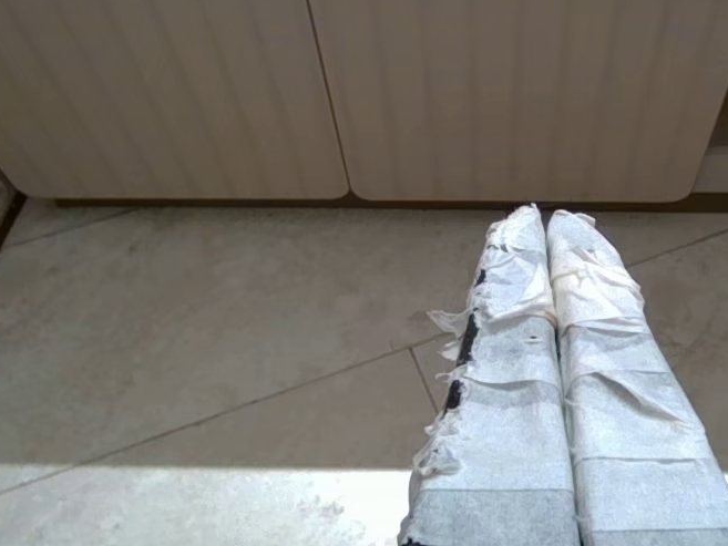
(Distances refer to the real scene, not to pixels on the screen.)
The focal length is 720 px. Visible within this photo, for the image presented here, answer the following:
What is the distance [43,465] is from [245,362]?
0.233m

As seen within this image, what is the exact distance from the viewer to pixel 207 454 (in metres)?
0.821

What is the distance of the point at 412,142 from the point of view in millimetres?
843

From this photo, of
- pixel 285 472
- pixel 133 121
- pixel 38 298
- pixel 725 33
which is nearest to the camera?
pixel 725 33

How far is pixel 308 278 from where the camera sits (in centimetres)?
94.8

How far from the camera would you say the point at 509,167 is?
85.9 cm

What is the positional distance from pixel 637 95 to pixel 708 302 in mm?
280

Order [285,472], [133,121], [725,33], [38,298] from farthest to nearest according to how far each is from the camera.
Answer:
[38,298]
[133,121]
[285,472]
[725,33]

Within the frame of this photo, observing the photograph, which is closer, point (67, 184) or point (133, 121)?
point (133, 121)

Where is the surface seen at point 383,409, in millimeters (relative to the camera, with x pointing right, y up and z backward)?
(26, -155, -826)

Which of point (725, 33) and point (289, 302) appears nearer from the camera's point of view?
point (725, 33)

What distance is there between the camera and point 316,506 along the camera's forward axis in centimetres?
77.0

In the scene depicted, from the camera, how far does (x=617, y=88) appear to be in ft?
2.424

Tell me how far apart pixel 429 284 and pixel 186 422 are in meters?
0.325

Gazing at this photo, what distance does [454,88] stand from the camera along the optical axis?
0.769 m

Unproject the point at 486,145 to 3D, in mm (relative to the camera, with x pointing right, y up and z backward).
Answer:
(146, 148, -835)

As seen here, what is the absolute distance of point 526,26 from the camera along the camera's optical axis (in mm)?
693

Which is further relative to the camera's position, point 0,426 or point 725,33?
point 0,426

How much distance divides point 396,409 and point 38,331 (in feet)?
1.495

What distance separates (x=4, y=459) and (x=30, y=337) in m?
0.158

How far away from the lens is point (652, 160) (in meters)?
0.818

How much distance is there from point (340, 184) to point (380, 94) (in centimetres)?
16.1

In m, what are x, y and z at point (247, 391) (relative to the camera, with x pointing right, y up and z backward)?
(-0.129, -0.137, -0.862)
